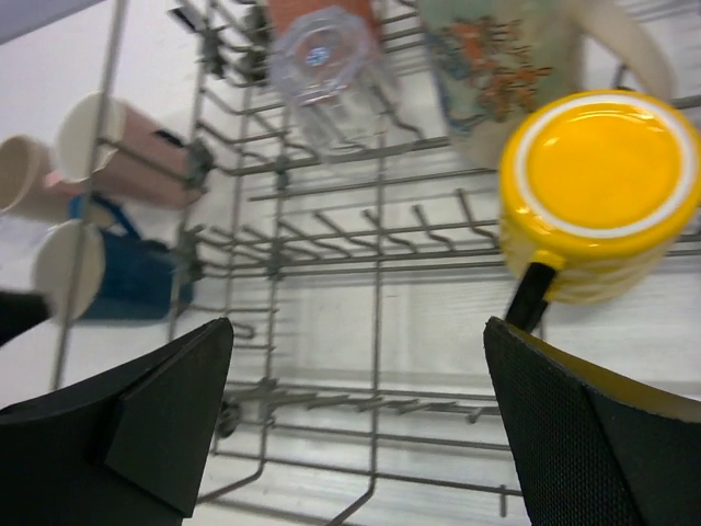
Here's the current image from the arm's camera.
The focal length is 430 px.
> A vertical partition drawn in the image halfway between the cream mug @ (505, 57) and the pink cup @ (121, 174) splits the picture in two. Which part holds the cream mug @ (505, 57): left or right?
right
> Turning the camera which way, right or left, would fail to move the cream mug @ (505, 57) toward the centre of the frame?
left
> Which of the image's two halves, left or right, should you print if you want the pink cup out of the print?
right
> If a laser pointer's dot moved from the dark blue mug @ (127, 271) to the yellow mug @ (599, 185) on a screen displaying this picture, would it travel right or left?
right
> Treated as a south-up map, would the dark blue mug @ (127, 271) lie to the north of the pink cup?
yes
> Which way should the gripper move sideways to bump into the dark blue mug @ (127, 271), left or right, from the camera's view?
left
